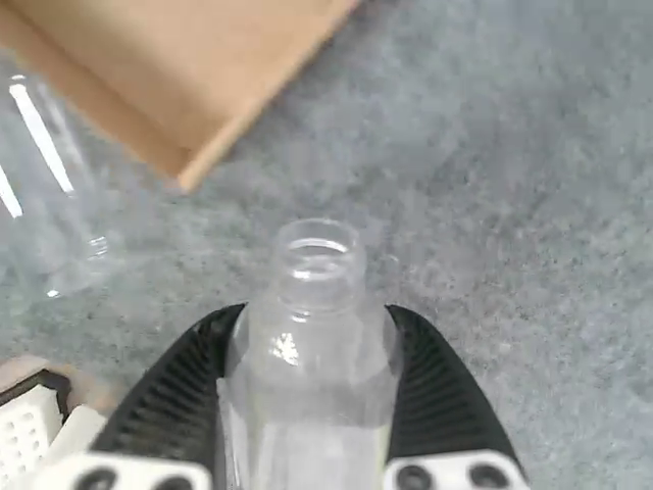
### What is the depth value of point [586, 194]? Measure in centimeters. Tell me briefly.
From the viewpoint of this photo, point [586, 194] is 23.3 centimeters away.

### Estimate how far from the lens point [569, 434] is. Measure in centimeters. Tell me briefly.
From where the picture was taken, point [569, 434] is about 28.4 centimeters away.

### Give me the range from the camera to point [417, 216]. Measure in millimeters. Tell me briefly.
The distance between the lens and point [417, 216] is 229 millimeters.

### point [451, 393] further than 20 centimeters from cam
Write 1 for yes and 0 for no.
0

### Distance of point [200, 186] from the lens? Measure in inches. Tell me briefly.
In this image, the depth of point [200, 186] is roughly 8.5 inches.

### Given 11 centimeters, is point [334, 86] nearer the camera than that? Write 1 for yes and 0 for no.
0

